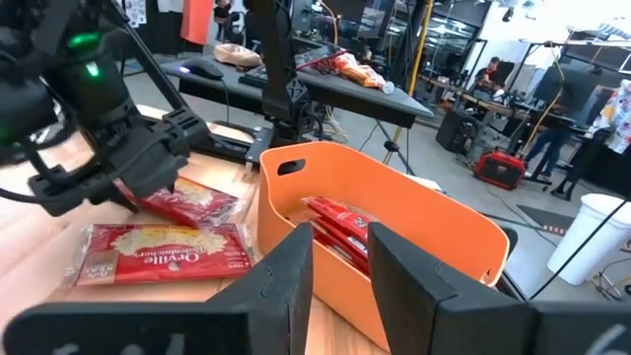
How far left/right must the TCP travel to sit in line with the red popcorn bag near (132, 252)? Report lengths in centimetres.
19.7 to the left
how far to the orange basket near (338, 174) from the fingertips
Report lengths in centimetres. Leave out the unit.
38.8
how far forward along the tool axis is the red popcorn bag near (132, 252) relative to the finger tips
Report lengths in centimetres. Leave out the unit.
18.2
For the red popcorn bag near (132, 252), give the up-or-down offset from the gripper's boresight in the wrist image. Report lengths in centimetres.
13.0 down
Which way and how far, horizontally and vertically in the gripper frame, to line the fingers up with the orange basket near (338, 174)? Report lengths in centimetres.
2.7 to the right, then 11.1 down
